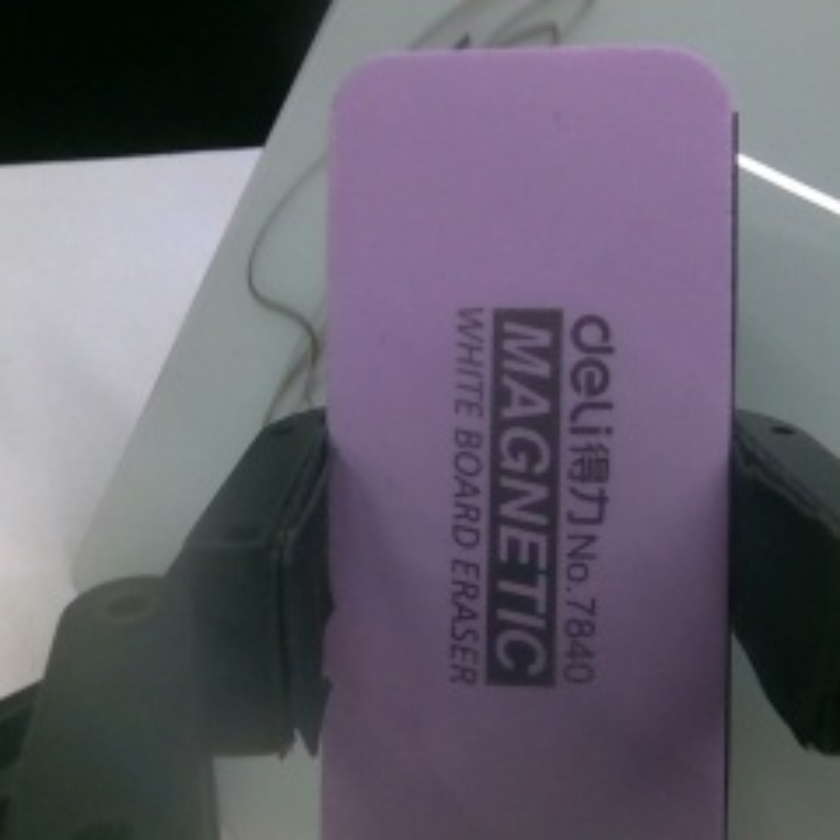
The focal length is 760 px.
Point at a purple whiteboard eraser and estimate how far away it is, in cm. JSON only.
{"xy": [530, 397], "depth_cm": 8.6}
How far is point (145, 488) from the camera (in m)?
0.224
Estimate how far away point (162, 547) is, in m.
0.218
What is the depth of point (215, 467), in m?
0.205
